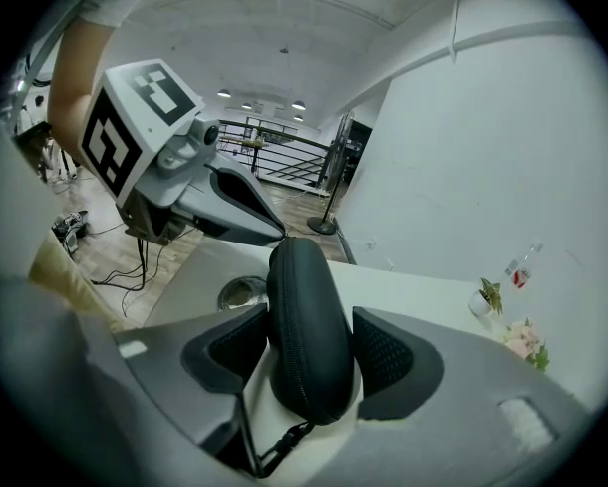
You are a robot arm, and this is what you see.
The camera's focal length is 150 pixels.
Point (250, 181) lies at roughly 154mm from the camera.
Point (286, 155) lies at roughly 3059mm from the camera.
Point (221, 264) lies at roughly 173mm from the camera.
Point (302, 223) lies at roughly 1990mm from the camera.
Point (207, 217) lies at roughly 97mm from the camera.
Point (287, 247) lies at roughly 133mm from the camera.
